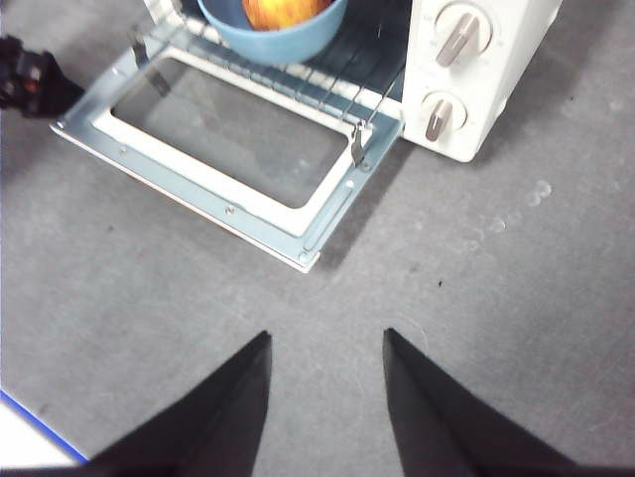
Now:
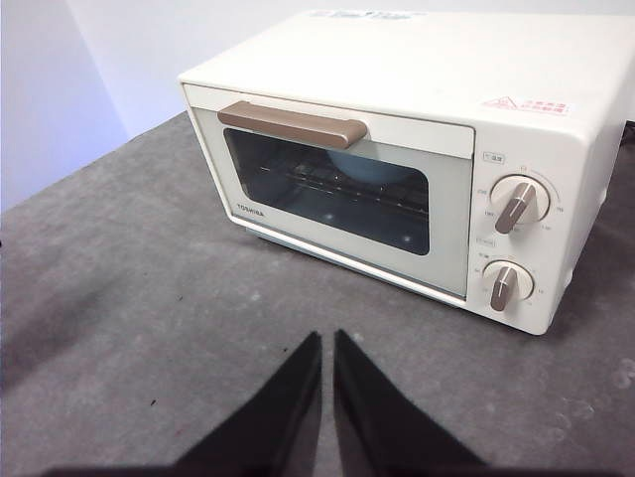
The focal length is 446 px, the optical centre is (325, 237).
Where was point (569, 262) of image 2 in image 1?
[502, 94]
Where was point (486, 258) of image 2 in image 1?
[426, 89]
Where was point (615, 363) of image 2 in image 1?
[531, 184]
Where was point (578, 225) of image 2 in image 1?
[517, 55]
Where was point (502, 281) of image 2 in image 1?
[437, 114]
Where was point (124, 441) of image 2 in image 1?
[91, 267]
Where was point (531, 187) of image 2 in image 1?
[475, 19]
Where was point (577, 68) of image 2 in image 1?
out of view
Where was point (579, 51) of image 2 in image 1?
out of view
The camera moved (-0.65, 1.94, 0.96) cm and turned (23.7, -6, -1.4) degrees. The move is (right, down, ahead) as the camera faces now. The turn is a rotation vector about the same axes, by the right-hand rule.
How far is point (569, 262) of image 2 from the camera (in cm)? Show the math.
Match in image 1: (502, 94)
Lens distortion: small
Without the rotation = (502, 94) rotated by (-23.7, 6, 1.4) degrees = (551, 286)
Parallax in y = 286 − 262 = 24 px
Pixels from centre = 286 − 237 = 49 px
Depth = (focal length × move down − pixels from centre × move ahead) / parallax = (446 × 1.94 − 49 × 0.96) / 24 = (865.24 − 47.04) / 24 = 818.2 / 24 = 34.1 cm
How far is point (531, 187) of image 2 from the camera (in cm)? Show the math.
Match in image 1: (475, 19)
Lens distortion: small
Without the rotation = (475, 19) rotated by (-23.7, 6, 1.4) degrees = (514, 219)
Parallax in y = 219 − 187 = 32 px
Pixels from centre = 219 − 237 = -18 px
Depth = (focal length × move down − pixels from centre × move ahead) / parallax = (446 × 1.94 − (-18) × 0.96) / 32 = (865.24 − (-17.28)) / 32 = 882.52 / 32 = 27.6 cm
